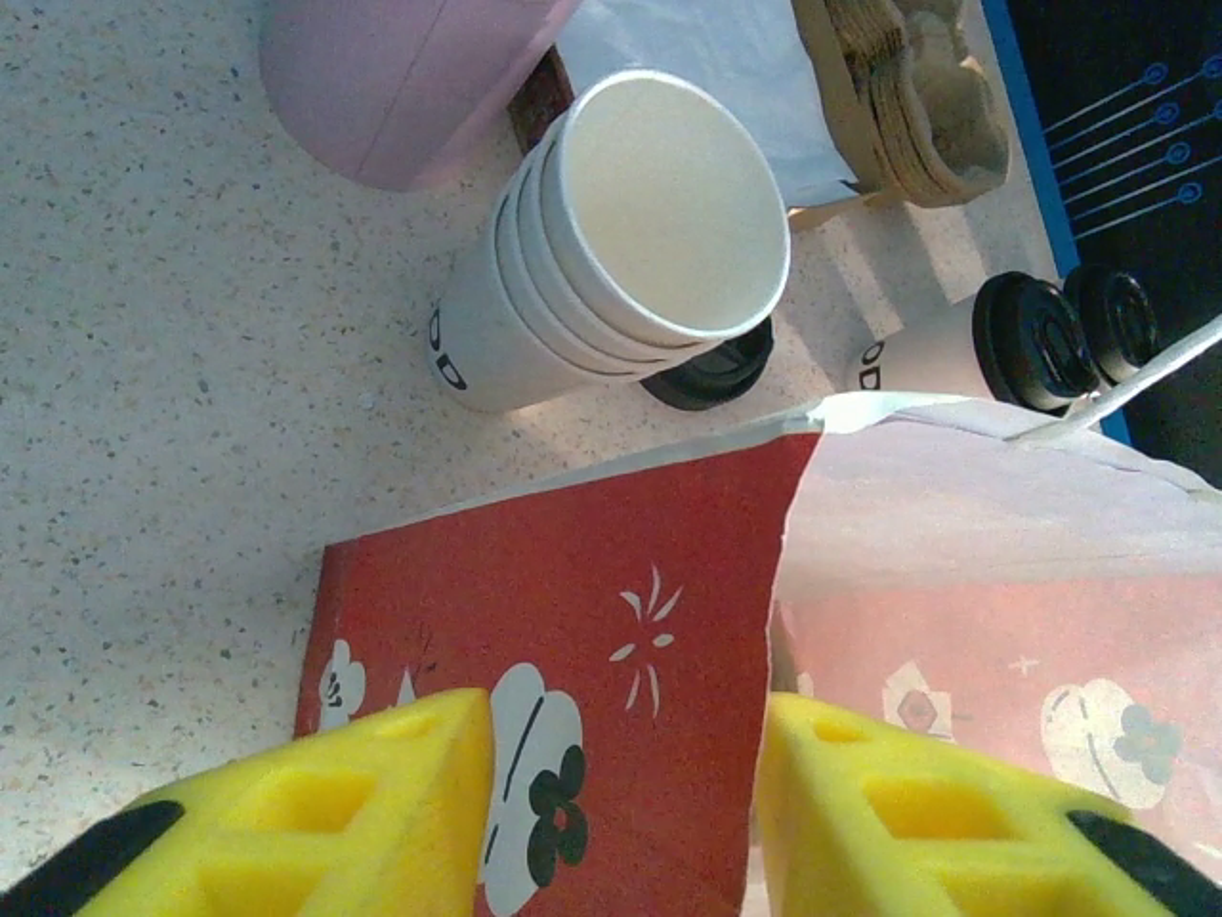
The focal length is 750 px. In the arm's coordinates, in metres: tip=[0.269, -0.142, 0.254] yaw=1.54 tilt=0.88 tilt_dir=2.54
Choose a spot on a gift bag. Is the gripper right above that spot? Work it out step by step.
Gift bag: at (569, 574)
Where the gripper would land: (288, 664)
Error right in the image ~ 0.010 m
Error up in the image ~ 0.022 m
Image right, in the arm's axes = (cos(yaw), sin(yaw)) = (cos(1.54), sin(1.54)) = (0.031, 1.000)
Image up, in the arm's axes = (-sin(yaw), cos(yaw)) = (-1.000, 0.031)
Move = error right * image right + error up * image up = 0.010 * (0.031, 1.000) + 0.022 * (-1.000, 0.031) = (-0.022, 0.011) m
Target = tip + move = (0.269, -0.142) + (-0.022, 0.011) = (0.247, -0.131) m
Length of the move = sqrt((-0.022)**2 + 0.011**2) = 0.025 m
Lined up (within 0.02 m)? 0.025 >= 0.02, so no
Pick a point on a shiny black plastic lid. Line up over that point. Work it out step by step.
Shiny black plastic lid: at (1037, 367)
Where the gripper would land: (288, 664)
Error right in the image ~ 0.338 m
Error up in the image ~ 0.150 m
Image right, in the arm's axes = (cos(yaw), sin(yaw)) = (cos(1.54), sin(1.54)) = (0.031, 1.000)
Image up, in the arm's axes = (-sin(yaw), cos(yaw)) = (-1.000, 0.031)
Move = error right * image right + error up * image up = 0.338 * (0.031, 1.000) + 0.150 * (-1.000, 0.031) = (-0.140, 0.343) m
Target = tip + move = (0.269, -0.142) + (-0.140, 0.343) = (0.129, 0.201) m
Length of the move = sqrt((-0.140)**2 + 0.343**2) = 0.370 m
Lined up before the move (within 0.02 m)? 0.370 >= 0.02, so no
